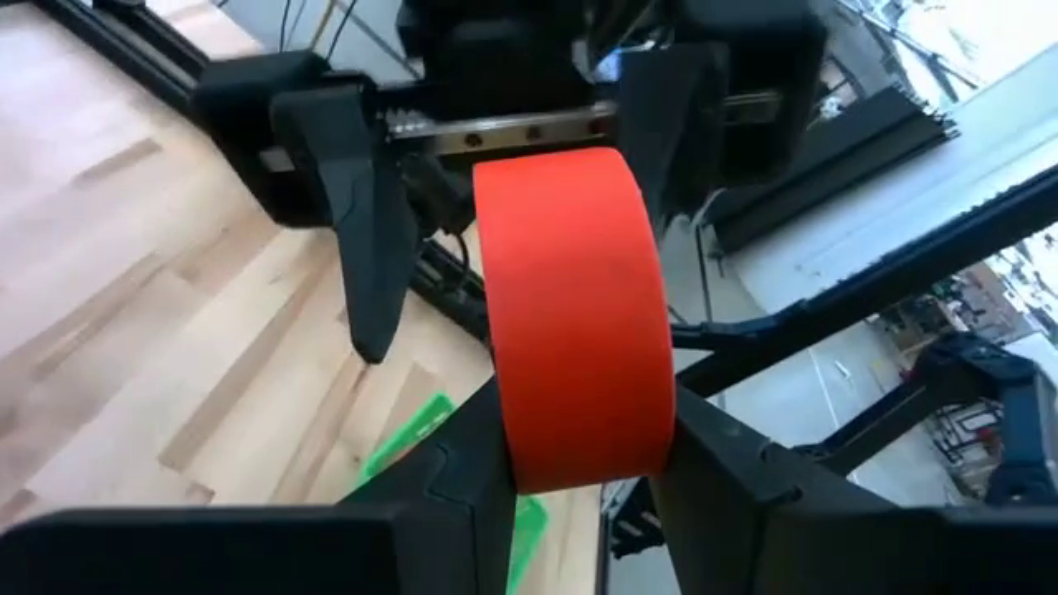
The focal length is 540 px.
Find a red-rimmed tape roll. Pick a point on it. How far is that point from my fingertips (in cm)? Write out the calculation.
Where the fingertips would meet: pixel (583, 398), depth ≈ 11.0 cm
Red-rimmed tape roll: pixel (574, 286), depth ≈ 8.1 cm
Ahead = object depth - fingertip depth = 8.1 - 11.0 = -2.9 cm
Right of the fingertips ≈ -0.4 cm
Down from the fingertips ≈ -2.2 cm
Distance = √(ahead² + right² + down²) = √((-2.9)² + (-0.4)² + (-2.2)²) = 3.7 cm
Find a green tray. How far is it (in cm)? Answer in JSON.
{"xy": [531, 513], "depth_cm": 53.5}
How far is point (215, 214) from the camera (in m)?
0.56
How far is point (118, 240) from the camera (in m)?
0.47
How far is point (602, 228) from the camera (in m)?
0.08
